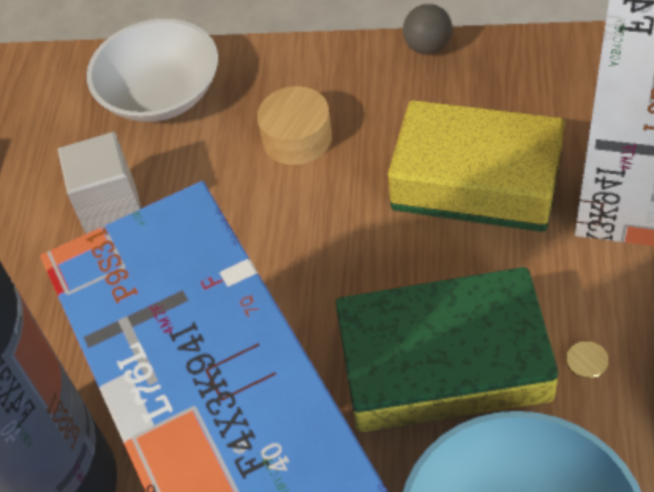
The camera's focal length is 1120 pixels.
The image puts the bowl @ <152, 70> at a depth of 0.70 meters.
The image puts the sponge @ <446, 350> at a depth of 0.53 meters.
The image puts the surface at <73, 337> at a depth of 0.59 meters.
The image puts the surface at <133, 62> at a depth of 0.70 meters.
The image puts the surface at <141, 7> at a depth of 1.89 meters.
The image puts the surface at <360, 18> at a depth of 1.82 meters.
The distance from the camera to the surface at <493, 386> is 0.52 meters.
